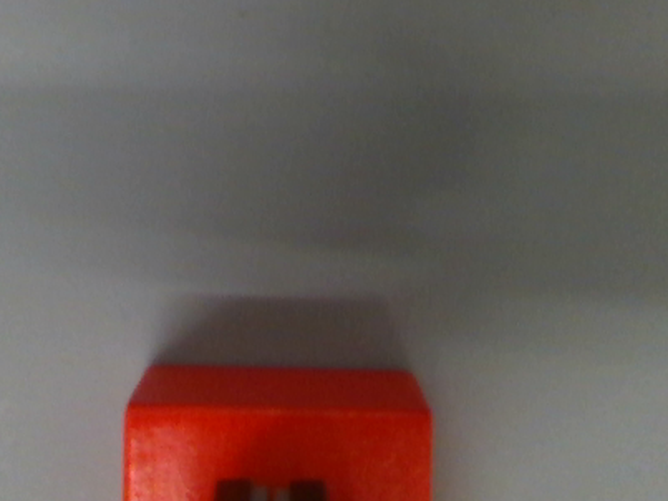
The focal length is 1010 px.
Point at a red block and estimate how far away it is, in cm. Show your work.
Location: (350, 428)
Endpoints: (125, 462), (431, 462)
Apparent size = 431 - 125 = 306 px
Actual size: about 4.4 cm
Distance = focal length * actual size / apparent size = 1010 * 4.4 / 306 = 14.5 cm
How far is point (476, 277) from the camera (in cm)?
16.1
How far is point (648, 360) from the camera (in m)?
0.162
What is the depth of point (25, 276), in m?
0.162
